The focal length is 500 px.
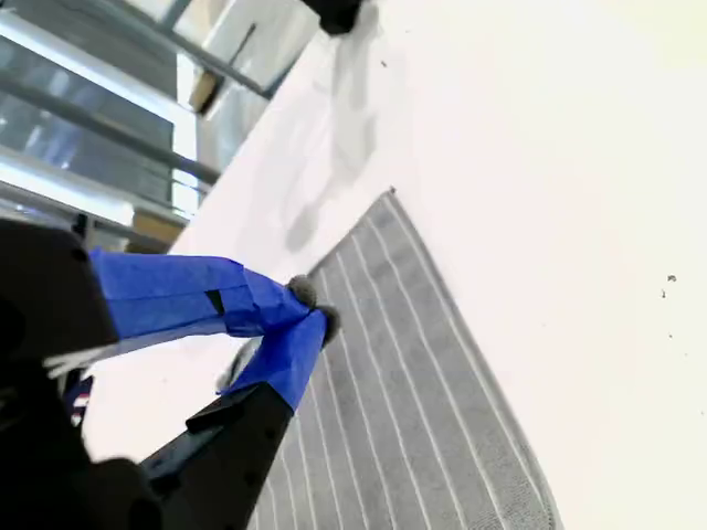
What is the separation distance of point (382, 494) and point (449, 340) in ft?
0.342

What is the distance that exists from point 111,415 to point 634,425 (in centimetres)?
66.1

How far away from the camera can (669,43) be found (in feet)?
0.879

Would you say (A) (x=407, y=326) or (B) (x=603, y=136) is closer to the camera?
(B) (x=603, y=136)

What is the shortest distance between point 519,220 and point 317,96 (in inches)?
12.17

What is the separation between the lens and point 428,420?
30.6cm

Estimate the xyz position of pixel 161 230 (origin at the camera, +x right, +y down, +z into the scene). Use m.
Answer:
(-0.585, -0.101, 1.491)

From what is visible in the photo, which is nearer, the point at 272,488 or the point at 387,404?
the point at 387,404

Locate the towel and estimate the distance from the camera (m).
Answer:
[409, 409], 0.318 m

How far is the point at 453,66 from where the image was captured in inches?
15.38

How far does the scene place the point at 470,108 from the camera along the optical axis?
0.363 m

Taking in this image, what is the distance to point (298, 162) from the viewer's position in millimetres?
521

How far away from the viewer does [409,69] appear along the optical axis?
0.430 meters

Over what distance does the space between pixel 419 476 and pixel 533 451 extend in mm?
74

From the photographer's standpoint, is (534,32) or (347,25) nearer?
(534,32)

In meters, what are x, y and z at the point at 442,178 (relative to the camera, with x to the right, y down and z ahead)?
(0.061, -0.062, 0.362)

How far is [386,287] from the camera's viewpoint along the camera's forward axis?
1.205 feet

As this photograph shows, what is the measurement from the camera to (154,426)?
57.3 centimetres
